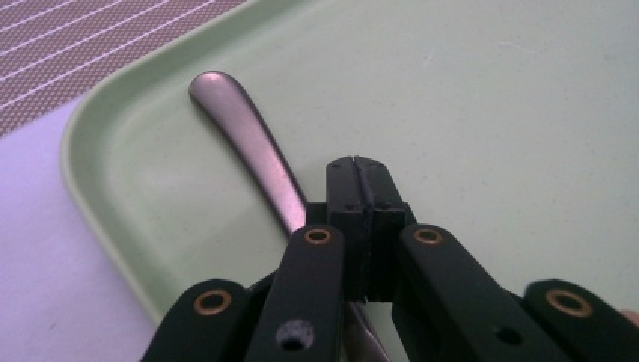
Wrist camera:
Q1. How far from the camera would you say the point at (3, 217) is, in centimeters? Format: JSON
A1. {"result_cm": 10.8}

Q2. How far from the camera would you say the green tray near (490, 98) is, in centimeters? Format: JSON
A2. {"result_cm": 13.7}

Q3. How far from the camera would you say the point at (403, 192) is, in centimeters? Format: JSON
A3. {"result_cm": 11.7}

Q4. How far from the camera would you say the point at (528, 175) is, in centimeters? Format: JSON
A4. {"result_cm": 12.4}

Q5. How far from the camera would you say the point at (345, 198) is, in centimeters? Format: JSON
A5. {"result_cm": 8.2}

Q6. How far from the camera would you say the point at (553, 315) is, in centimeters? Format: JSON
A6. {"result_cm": 5.3}

